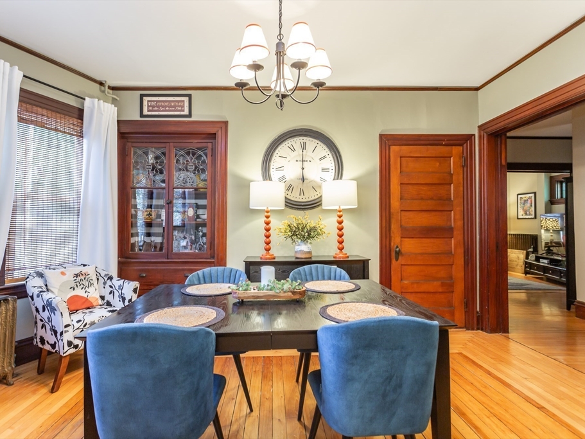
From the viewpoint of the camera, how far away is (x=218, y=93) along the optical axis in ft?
11.3

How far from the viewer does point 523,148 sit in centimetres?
519

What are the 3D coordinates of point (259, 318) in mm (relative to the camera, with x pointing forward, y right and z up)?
(1451, -152, -453)

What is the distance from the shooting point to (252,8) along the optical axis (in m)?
2.16

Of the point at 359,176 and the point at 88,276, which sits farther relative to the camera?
the point at 359,176

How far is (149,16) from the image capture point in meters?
2.24

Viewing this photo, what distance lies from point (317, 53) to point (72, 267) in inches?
104

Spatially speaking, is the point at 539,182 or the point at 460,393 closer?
the point at 460,393

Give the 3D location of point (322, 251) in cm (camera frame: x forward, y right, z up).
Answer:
(344, 32, -35)

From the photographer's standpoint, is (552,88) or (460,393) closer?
(460,393)

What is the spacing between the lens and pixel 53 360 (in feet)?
8.93

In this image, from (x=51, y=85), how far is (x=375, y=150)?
10.6ft

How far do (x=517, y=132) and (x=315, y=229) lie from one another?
4035mm

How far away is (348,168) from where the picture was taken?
11.5 ft

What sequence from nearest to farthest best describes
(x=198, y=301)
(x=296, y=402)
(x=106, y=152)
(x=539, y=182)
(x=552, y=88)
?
(x=198, y=301) → (x=296, y=402) → (x=552, y=88) → (x=106, y=152) → (x=539, y=182)

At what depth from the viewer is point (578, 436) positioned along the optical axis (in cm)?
177

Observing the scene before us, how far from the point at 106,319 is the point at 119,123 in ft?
8.84

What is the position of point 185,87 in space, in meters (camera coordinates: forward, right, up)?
(3.41, -1.17, 1.43)

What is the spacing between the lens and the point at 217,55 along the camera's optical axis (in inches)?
110

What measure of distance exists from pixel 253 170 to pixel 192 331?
99.1 inches

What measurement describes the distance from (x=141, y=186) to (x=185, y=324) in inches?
102

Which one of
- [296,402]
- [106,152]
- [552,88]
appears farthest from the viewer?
[106,152]

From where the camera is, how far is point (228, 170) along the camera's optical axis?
3420 mm
